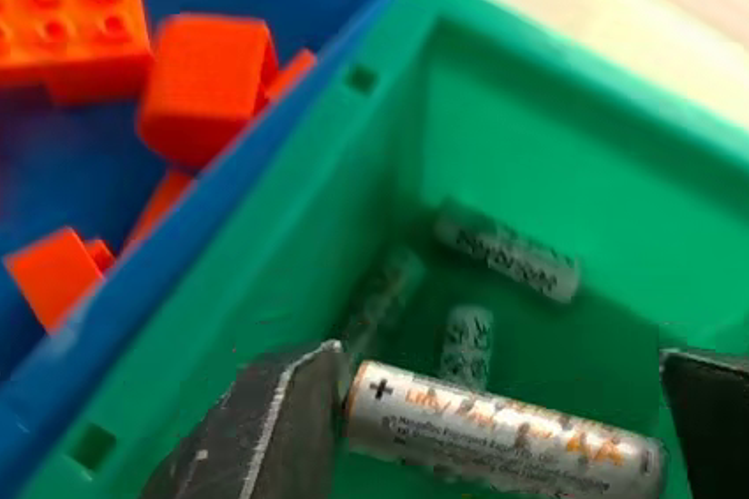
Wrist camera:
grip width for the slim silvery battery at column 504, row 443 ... 15 millimeters
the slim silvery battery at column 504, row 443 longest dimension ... 51 millimeters
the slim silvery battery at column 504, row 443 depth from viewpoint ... 111 millimeters
